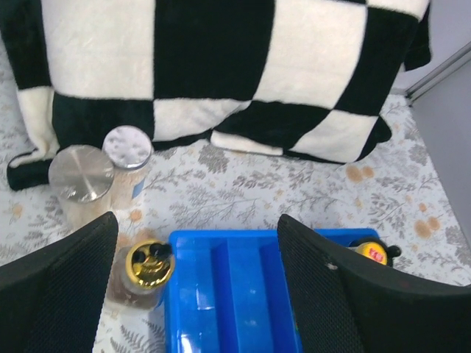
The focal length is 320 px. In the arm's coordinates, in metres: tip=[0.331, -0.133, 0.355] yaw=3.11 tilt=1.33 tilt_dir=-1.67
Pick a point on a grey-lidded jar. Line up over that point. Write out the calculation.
Grey-lidded jar: at (126, 147)
Going straight down, the gripper lands at: (168, 255)
Gap right in the image ≈ -0.036 m
Gap up in the image ≈ 0.151 m
Image right, in the arm's axes = (cos(yaw), sin(yaw)) = (cos(3.11), sin(3.11)) = (-1.000, 0.032)
Image up, in the arm's axes = (-sin(yaw), cos(yaw)) = (-0.032, -1.000)
Move = gap right · image right + gap up · image up = -0.036 · (-1.000, 0.032) + 0.151 · (-0.032, -1.000) = (0.031, -0.152) m
Goal = tip + move = (0.331, -0.133) + (0.031, -0.152) = (0.362, -0.285) m
Distance to move = √(0.031² + (-0.152)²) = 0.155 m
Lined up before the move (within 0.02 m)? 0.155 ≥ 0.02, so no
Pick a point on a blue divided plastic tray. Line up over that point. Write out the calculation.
Blue divided plastic tray: at (228, 310)
Going straight down, the gripper lands at: (168, 255)
Gap right in the image ≈ 0.127 m
Gap up in the image ≈ -0.021 m
Image right, in the arm's axes = (cos(yaw), sin(yaw)) = (cos(3.11), sin(3.11)) = (-1.000, 0.032)
Image up, in the arm's axes = (-sin(yaw), cos(yaw)) = (-0.032, -1.000)
Move = gap right · image right + gap up · image up = 0.127 · (-1.000, 0.032) + (-0.021) · (-0.032, -1.000) = (-0.126, 0.025) m
Goal = tip + move = (0.331, -0.133) + (-0.126, 0.025) = (0.205, -0.108) m
Distance to move = √((-0.126)² + 0.025²) = 0.128 m
Lined up before the move (within 0.02 m)? 0.128 ≥ 0.02, so no
